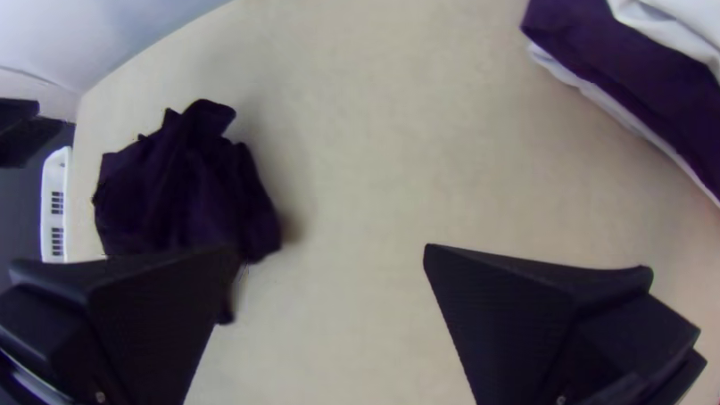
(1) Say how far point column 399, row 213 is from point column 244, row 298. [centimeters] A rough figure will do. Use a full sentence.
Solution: In the real scene, point column 399, row 213 and point column 244, row 298 are separated by 17 cm, point to point.
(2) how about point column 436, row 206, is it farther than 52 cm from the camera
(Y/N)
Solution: N.
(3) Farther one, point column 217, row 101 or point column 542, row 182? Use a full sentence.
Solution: In this photo, of point column 217, row 101 and point column 542, row 182, the more distant one is point column 217, row 101.
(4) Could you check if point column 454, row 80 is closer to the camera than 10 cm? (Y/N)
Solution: N.
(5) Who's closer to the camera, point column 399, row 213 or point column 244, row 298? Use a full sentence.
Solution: Of point column 244, row 298 and point column 399, row 213, the one nearer the lens is point column 399, row 213.
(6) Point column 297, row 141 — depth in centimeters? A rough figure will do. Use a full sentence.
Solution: Seen from the camera, point column 297, row 141 lies at a depth of 26 cm.
